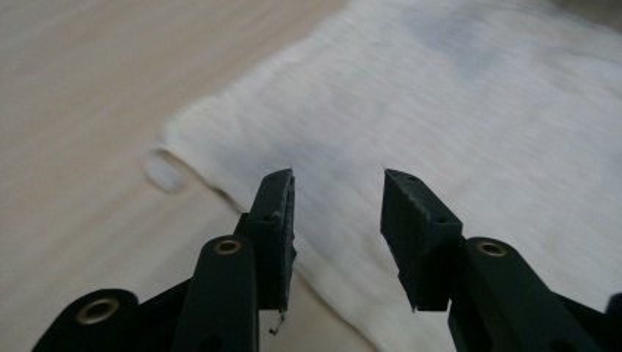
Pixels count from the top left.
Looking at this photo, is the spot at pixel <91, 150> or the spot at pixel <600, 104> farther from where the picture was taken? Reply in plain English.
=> The spot at pixel <600, 104> is further.
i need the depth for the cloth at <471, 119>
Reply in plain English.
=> About 0.191 m.
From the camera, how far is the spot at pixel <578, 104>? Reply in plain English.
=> Approximately 0.201 m.
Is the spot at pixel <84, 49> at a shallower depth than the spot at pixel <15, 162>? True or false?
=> False
